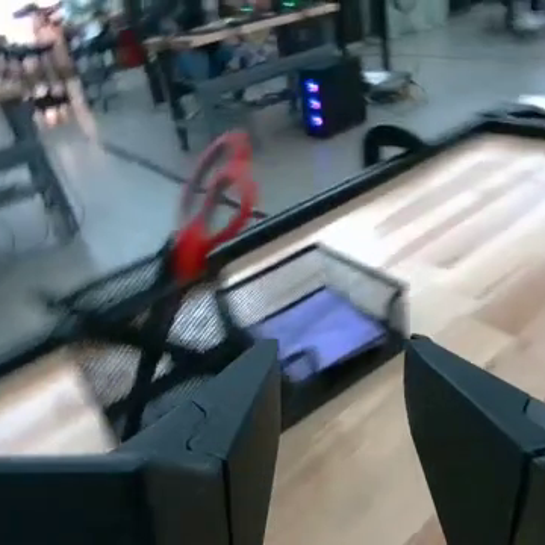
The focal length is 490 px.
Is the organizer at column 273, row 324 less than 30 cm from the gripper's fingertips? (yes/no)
yes
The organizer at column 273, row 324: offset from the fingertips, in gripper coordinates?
left 3.4 cm / down 10.4 cm / forward 23.6 cm
